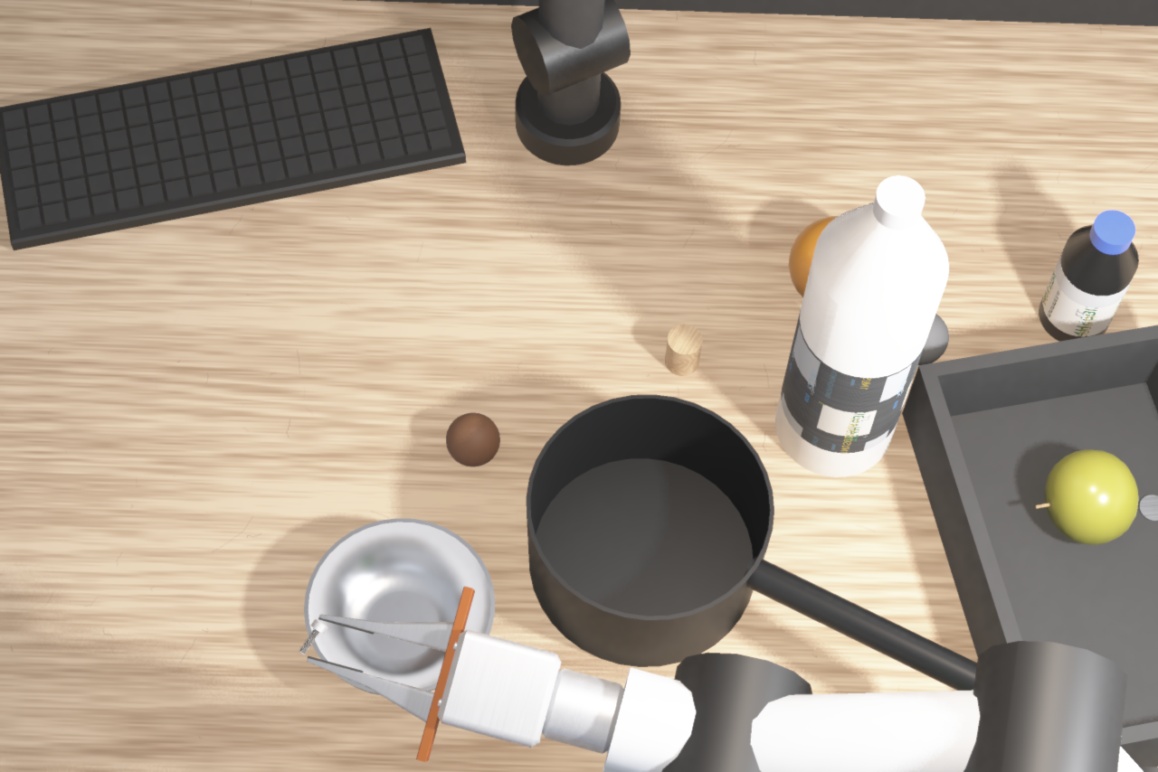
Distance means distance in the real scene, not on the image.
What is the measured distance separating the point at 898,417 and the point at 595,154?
1.100 feet

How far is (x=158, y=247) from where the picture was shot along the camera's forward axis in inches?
64.73

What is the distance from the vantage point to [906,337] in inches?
54.69

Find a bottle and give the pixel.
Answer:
(1090, 278)

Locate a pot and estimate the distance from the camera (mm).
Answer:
(675, 541), 1534 mm

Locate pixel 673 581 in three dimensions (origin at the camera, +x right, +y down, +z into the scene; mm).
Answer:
(68, 140, 1519)

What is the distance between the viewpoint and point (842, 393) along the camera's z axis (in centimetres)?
145.4

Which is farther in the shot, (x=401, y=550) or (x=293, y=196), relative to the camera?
(x=293, y=196)

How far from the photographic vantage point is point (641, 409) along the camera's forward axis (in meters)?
1.499

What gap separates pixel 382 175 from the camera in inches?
65.85

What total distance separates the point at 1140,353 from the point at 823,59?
1.227ft

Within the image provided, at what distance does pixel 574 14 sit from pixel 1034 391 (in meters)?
0.442

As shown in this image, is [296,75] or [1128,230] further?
[296,75]

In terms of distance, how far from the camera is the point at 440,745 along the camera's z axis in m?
1.461

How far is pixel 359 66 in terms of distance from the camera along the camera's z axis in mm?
1713

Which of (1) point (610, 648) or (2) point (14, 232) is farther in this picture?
(2) point (14, 232)

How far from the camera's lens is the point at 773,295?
1.639 m

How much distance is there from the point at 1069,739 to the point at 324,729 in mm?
558

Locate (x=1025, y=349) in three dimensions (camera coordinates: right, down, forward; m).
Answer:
(0.323, -0.027, 1.536)
